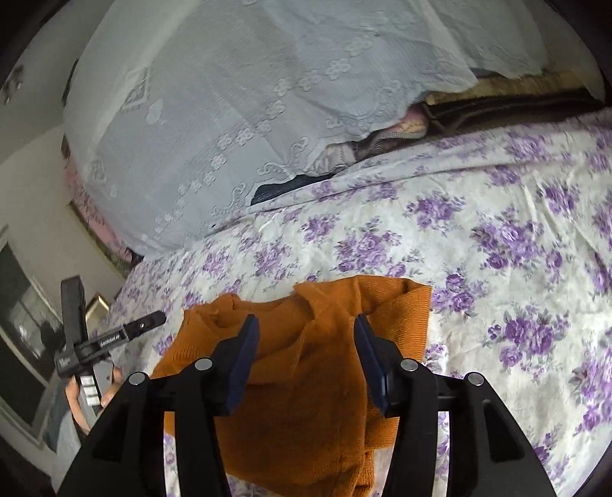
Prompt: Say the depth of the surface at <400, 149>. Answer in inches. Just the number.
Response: 13.9

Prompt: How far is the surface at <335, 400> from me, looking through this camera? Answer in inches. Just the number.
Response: 5.0

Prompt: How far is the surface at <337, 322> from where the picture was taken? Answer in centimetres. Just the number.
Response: 17.6

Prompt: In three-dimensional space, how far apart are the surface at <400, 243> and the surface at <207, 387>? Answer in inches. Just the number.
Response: 8.7

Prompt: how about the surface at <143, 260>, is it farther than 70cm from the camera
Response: Yep

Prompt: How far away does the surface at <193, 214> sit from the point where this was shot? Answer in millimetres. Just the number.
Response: 710

